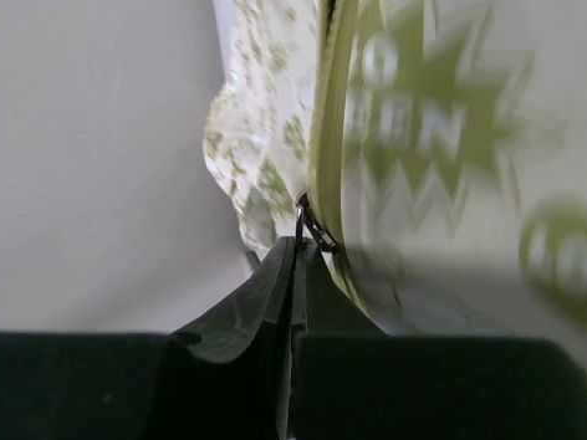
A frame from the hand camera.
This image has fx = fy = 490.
Input: How far does the spot at (504, 373) lie from the point of view of this shot?
a. 3 centimetres b. 2 centimetres c. 6 centimetres
Output: a
Input: Please determine how far apart the spot at (259, 199) and the spot at (13, 62) are.
a. 40 centimetres b. 81 centimetres c. 163 centimetres d. 328 centimetres
Output: a
Input: Is the spot at (221, 111) less than 30 centimetres out from the lens?
a. Yes b. No
Output: b
Input: What's farther from the viewpoint: the spot at (259, 199) or the spot at (13, 62)?
a. the spot at (259, 199) b. the spot at (13, 62)
Output: b
Input: Using depth, how far is the spot at (485, 399) from the spot at (221, 111)?
a. 42 centimetres b. 29 centimetres
Output: a
Input: If I drew a straight line from the spot at (504, 373) to the spot at (35, 275), how long would it be?
a. 168 centimetres b. 78 centimetres
Output: b
Input: Depth reading at the spot at (485, 399)?
a. 6 centimetres b. 2 centimetres c. 3 centimetres
Output: c
Input: What's the depth to the spot at (35, 275)?
a. 34 centimetres b. 71 centimetres
Output: b
